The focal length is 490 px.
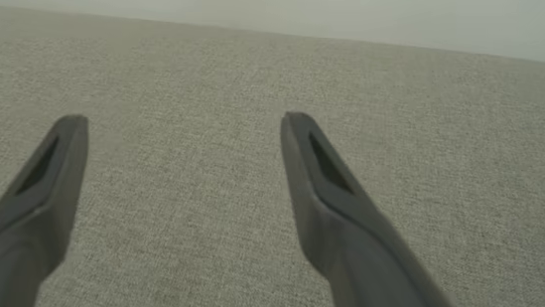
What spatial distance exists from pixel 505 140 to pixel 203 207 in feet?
0.55

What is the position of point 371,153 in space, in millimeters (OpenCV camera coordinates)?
(49, -1, 263)

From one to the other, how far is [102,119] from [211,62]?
98 mm

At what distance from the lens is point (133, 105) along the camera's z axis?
0.28m

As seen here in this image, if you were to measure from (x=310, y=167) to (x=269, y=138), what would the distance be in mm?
174

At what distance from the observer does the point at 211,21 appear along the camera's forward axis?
0.55 metres

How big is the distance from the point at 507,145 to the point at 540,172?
2.2 cm

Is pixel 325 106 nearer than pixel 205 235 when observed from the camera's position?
No

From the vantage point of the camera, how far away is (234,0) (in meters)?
0.53

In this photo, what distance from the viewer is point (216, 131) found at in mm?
267

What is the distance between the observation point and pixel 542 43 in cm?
49.9

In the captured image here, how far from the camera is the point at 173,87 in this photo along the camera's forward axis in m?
0.30

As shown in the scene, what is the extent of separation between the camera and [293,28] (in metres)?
0.54

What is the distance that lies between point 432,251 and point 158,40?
0.25 meters

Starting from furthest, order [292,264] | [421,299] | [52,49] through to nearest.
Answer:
[52,49] → [292,264] → [421,299]

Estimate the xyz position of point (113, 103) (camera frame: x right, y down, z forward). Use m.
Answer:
(-0.095, -0.029, 0.284)

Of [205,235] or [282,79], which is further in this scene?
[282,79]

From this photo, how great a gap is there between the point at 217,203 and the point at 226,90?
97mm

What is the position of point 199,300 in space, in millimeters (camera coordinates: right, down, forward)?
(-28, 55, 193)

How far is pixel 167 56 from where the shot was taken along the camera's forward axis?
33.9 centimetres

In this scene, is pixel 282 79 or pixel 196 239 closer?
pixel 196 239

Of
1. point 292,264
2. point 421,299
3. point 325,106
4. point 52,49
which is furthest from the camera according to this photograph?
point 52,49

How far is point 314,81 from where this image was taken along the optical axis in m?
0.32
